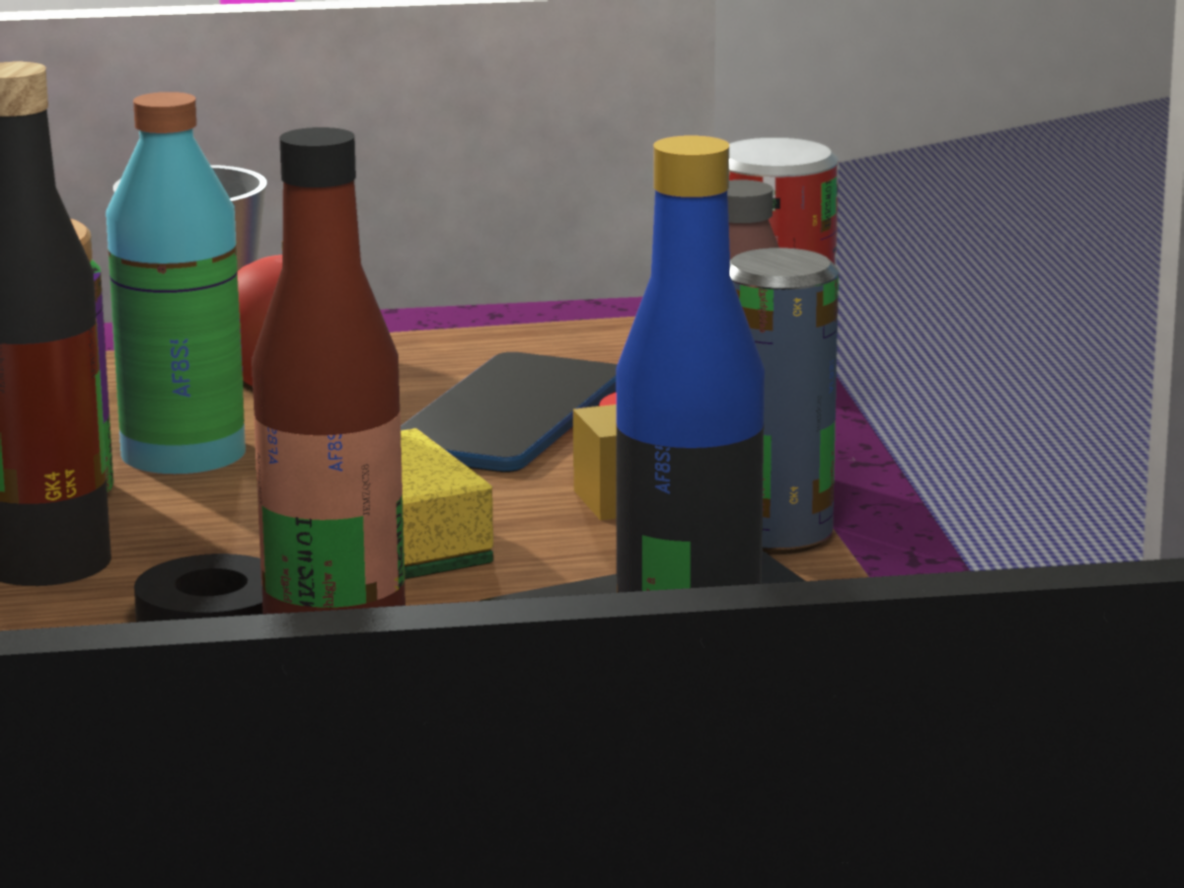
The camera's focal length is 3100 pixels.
**Question:** So how much further back is the point at (155, 378) than the bottle located at (326, 402), then?
(A) 0.18 metres (B) 0.28 metres
**Answer:** B

**Question:** What is the Euclidean distance between the can located at (794, 389) and the bottle located at (326, 402)?
(A) 0.15 metres (B) 0.25 metres
**Answer:** B

**Question:** What distance separates the phone located at (513, 408) from the point at (469, 144)?
(A) 0.48 metres (B) 0.88 metres
**Answer:** A

